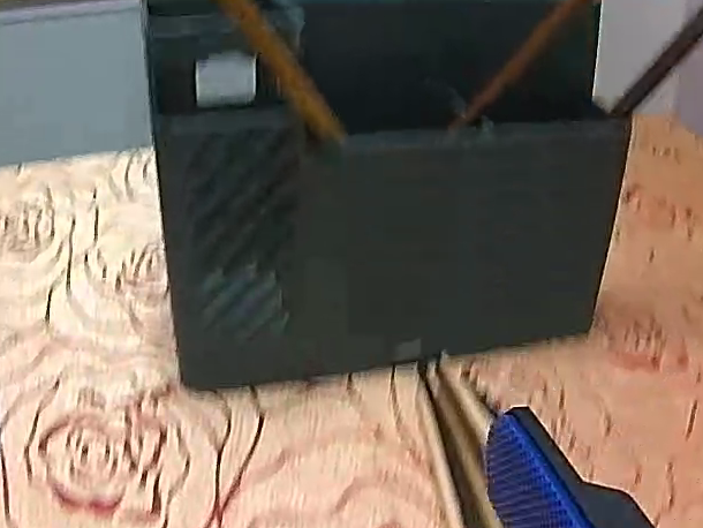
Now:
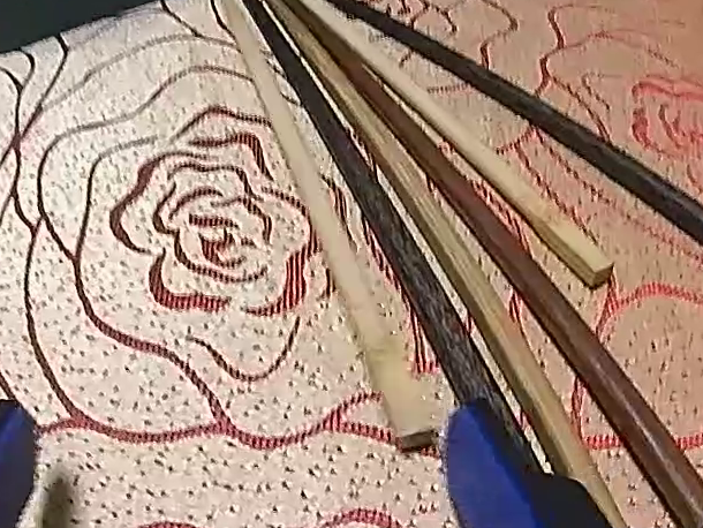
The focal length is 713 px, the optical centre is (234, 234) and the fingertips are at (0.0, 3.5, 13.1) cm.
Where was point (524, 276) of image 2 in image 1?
out of view
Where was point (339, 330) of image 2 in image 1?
out of view
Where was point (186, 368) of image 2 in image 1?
out of view
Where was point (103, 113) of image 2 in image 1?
[296, 507]
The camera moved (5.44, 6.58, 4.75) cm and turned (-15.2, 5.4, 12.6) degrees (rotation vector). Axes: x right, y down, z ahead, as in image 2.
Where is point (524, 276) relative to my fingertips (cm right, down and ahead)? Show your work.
Match in image 1: out of view, so can't triangulate
Depth by eye ~ 14.4 cm
Right of the camera ~ 6.2 cm
Down from the camera ~ 0.9 cm
Offset = (right, down, depth) - fingertips = (6.2, 0.9, 14.4) - (0.0, 3.5, 13.1) = (6.2, -2.6, 1.3) cm
Between the fingers? no
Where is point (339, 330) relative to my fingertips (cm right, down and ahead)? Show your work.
Match in image 1: out of view, so can't triangulate
Depth by eye ~ 14.7 cm
Right of the camera = (x - centre x) * depth / focal length = (339 - 234) * 14.7 / 713 = 2.2 cm
Down from the camera = (y - centre y) * depth / focal length = (330 - 234) * 14.7 / 713 = 2.0 cm
Offset = (right, down, depth) - fingertips = (2.2, 2.0, 14.7) - (0.0, 3.5, 13.1) = (2.2, -1.5, 1.6) cm
Between the fingers? no
